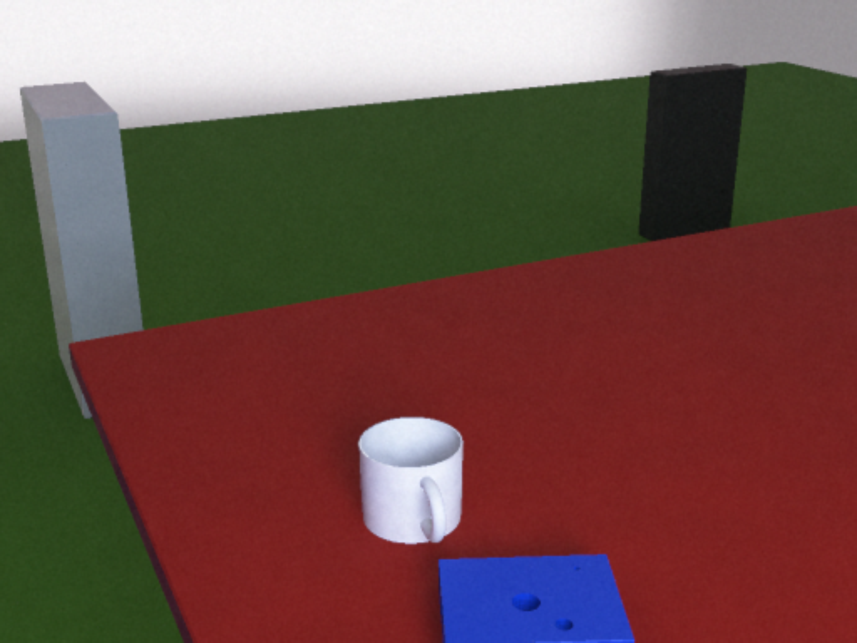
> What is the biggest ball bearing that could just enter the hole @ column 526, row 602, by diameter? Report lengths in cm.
1.8 cm
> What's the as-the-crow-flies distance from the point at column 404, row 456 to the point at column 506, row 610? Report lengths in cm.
19.1 cm
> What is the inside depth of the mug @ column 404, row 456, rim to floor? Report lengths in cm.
5.7 cm
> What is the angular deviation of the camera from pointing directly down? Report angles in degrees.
67 degrees
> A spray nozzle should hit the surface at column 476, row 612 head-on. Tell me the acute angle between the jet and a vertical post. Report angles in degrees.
0 degrees
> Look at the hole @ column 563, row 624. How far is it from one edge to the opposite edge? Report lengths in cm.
1.1 cm
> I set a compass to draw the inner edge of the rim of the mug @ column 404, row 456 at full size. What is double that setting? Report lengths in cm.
7.3 cm
